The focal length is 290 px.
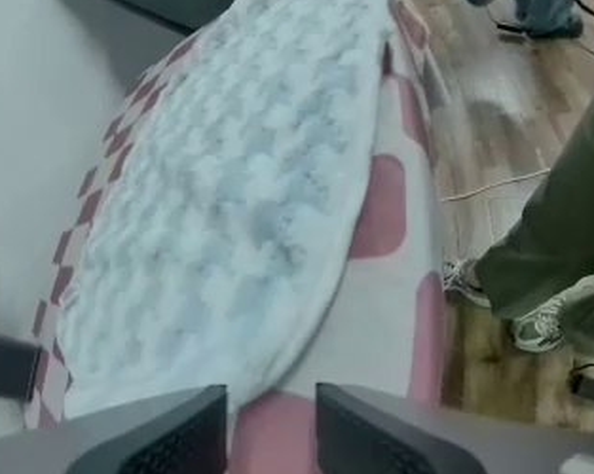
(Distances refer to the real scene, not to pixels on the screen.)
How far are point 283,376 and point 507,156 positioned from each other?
3.577 ft

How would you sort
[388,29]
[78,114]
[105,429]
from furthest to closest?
[78,114] > [388,29] > [105,429]

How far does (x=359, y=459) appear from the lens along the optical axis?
0.081 m

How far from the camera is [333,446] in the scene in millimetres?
96

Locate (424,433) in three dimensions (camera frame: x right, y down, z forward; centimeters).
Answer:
(3.6, 5.4, 6.6)

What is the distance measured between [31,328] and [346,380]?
0.578 metres

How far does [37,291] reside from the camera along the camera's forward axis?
0.430 metres

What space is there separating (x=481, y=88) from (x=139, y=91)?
4.014ft

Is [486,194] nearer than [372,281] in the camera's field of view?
No

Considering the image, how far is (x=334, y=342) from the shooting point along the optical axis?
0.139m

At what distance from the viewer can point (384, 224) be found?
0.149 m

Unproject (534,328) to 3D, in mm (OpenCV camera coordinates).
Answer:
(617, 231, 610)

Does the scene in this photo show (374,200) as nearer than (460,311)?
Yes

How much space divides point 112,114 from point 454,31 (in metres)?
1.556

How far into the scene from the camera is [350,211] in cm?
15.5

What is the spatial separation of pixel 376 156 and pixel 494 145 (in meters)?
1.028

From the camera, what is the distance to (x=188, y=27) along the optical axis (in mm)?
581

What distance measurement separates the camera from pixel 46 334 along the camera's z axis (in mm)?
335

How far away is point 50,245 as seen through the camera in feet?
1.539

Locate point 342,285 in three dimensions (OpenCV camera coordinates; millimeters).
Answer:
(24, 25, 148)

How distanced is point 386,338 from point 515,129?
1147 mm

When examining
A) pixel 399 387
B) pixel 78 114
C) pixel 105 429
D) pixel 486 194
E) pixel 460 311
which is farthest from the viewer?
pixel 486 194
